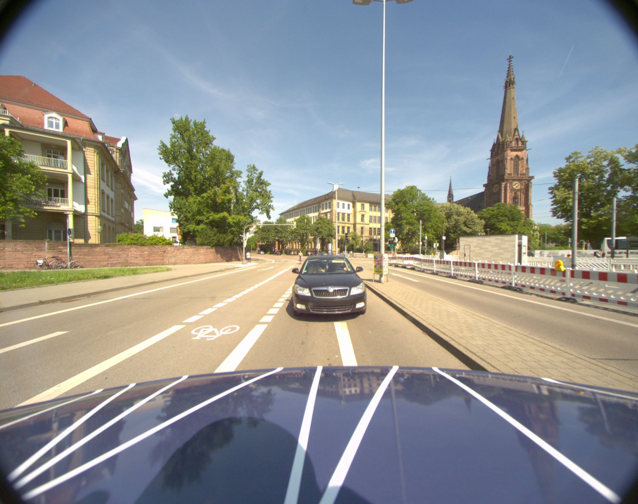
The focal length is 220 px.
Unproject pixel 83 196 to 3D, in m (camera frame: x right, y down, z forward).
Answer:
(-29.73, -7.31, 28.10)

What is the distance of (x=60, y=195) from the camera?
30325mm

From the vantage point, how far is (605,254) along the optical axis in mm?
24643

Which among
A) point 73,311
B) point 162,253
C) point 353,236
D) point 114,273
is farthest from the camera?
point 353,236

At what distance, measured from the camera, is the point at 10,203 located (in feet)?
57.4

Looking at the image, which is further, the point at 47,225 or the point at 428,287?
the point at 47,225

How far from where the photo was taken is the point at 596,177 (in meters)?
42.5

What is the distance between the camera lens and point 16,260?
17.1 meters

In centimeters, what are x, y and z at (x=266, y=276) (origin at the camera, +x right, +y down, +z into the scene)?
(-374, 154, 1566)

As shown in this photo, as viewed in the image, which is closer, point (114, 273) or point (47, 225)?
point (114, 273)

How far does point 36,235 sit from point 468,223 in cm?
8291

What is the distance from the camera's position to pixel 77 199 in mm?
27813

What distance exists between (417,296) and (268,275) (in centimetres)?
1125

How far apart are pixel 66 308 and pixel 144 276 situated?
8430 mm

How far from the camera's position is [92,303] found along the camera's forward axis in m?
8.12

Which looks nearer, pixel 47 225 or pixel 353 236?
pixel 47 225

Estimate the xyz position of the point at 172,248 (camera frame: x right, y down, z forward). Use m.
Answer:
(-16.56, -0.69, 25.19)

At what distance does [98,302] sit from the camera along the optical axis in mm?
8216

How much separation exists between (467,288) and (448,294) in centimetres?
286

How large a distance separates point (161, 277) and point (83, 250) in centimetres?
1160

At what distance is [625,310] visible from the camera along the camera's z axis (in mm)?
5963

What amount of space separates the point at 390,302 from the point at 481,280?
7729mm

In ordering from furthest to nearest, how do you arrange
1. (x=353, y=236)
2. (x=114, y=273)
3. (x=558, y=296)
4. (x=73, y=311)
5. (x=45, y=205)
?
(x=353, y=236) > (x=45, y=205) > (x=114, y=273) > (x=558, y=296) > (x=73, y=311)
